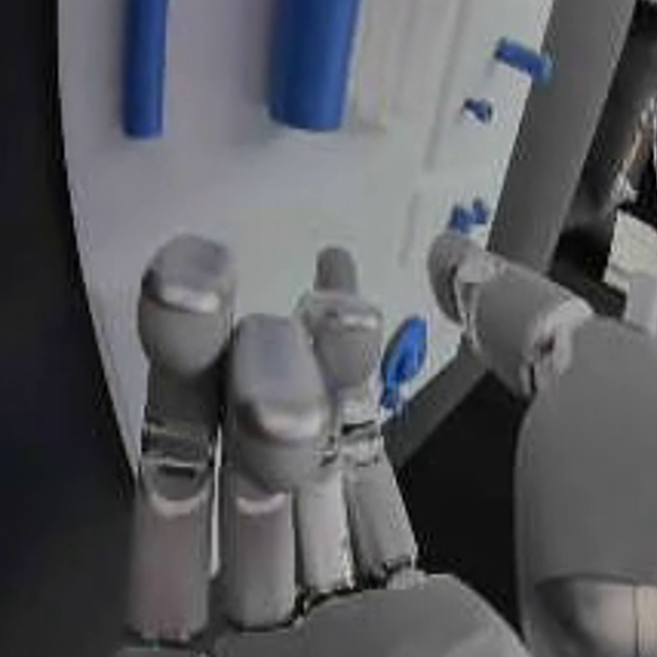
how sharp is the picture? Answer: a bit blurry and low-res
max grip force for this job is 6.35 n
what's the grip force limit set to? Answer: the grip force limit is 6.35 n.
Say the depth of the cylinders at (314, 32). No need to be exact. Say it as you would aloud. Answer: five inches
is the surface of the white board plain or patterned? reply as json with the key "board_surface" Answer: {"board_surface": "plain"}
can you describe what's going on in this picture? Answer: a grey robotic hand is reaching over a white board with several blue parts on it. two long blue rods sit at the far end, and smaller blue pieces are spread along the right side. the area around the board is mostly dark.
